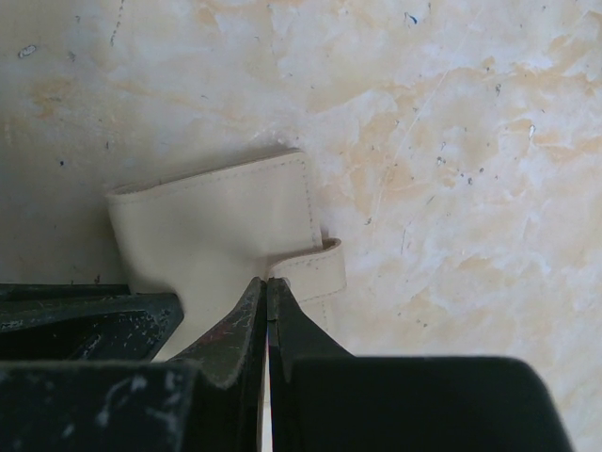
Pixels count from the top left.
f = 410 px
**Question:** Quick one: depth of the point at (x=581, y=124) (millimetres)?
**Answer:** Approximately 211 mm.

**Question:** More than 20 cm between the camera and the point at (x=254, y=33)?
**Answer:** nope

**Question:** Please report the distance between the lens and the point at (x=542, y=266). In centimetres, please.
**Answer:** 23.0 cm from the camera.

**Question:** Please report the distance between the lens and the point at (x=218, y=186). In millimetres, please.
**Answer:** The depth is 144 mm.

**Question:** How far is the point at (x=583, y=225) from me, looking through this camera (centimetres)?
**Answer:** About 23.1 cm.

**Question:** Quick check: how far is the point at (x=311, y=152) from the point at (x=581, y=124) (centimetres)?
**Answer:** 14.5 cm or so.

